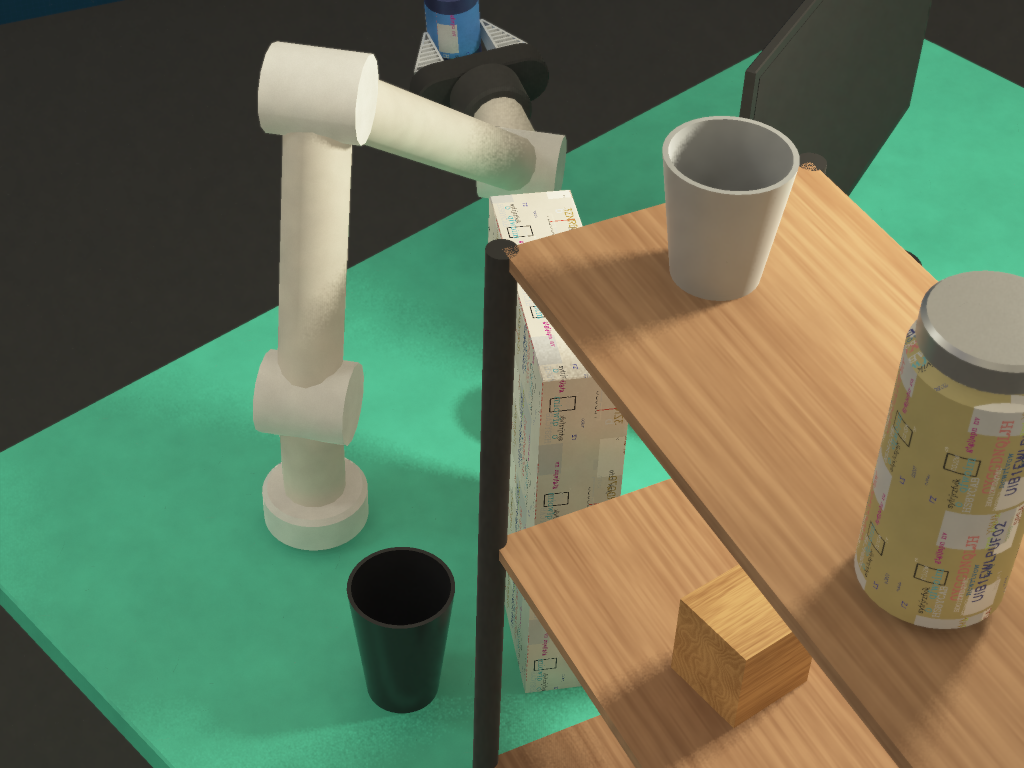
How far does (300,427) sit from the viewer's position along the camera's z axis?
132.9 cm

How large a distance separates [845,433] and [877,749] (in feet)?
0.771

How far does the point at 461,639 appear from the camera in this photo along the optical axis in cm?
134.7

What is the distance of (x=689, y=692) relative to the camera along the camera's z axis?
1.017 meters

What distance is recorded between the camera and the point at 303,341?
51.31 inches

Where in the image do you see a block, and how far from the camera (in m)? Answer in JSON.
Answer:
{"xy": [736, 648], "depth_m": 0.965}

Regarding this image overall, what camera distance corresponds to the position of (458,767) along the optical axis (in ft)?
4.133

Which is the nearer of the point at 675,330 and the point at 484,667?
the point at 675,330

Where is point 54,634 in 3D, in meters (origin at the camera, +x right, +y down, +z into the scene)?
(-0.347, 0.190, 1.339)

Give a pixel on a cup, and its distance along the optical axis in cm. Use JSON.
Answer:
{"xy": [401, 599], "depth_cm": 129.4}

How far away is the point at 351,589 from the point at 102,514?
0.294 metres

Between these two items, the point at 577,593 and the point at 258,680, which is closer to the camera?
the point at 577,593

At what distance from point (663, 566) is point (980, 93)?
104.2cm

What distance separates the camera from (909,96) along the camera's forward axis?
1.761 metres

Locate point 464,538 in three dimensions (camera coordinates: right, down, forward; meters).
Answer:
(-0.038, 0.125, 1.424)

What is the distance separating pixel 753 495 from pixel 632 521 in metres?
0.305

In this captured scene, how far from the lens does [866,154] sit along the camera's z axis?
5.478ft

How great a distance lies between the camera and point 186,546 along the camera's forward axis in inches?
55.48

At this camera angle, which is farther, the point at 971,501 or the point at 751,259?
the point at 751,259
